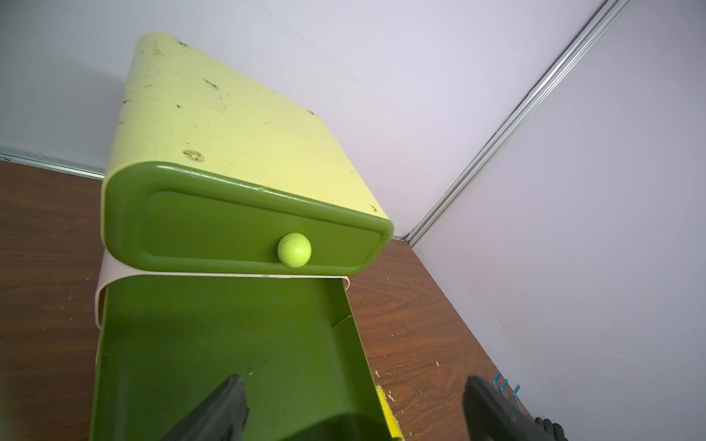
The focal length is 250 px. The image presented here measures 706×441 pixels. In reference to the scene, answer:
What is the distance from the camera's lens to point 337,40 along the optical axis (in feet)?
1.255

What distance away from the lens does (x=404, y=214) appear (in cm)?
76.3

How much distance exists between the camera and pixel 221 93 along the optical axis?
0.214 metres

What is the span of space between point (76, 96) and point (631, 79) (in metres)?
0.962

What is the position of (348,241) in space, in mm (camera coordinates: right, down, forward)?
(-3, 7, 215)

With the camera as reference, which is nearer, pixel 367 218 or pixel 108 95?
pixel 367 218

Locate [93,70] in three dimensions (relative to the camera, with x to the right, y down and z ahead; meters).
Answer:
(-0.312, -0.186, 0.298)

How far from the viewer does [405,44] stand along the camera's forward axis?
0.429 meters

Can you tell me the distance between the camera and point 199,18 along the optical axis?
0.307 metres

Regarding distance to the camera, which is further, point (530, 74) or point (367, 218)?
point (530, 74)

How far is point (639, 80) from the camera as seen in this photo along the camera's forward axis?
0.510m

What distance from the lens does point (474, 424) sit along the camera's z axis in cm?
8.4

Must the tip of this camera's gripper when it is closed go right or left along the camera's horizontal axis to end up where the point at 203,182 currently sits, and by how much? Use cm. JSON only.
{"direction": "left", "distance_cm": 7.8}

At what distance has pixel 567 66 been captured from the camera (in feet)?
1.936

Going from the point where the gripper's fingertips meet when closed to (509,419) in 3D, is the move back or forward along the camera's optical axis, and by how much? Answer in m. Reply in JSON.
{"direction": "back", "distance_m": 0.027}

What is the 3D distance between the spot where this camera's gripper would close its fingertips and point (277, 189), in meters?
0.109

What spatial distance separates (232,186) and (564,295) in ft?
2.347

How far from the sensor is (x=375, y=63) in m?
0.429

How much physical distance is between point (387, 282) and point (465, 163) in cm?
41.2

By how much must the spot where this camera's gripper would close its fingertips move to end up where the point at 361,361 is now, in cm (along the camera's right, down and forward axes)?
(0.9, 7.0, 15.5)

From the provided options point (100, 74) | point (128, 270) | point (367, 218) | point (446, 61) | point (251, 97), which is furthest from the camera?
point (446, 61)

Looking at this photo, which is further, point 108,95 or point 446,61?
point 446,61

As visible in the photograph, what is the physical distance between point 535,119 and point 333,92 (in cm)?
55.1

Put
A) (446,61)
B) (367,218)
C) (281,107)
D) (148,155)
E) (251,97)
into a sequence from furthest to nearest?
(446,61)
(281,107)
(251,97)
(367,218)
(148,155)

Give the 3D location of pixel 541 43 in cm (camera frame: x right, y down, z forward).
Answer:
(42.1, -39.7, 55.0)

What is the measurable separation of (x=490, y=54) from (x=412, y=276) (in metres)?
0.508

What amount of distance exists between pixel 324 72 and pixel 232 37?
13.5 cm
